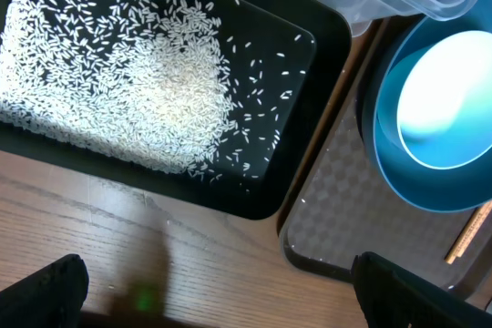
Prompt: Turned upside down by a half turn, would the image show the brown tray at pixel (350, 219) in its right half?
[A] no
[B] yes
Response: A

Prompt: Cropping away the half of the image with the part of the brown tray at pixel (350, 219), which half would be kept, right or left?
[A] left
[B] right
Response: A

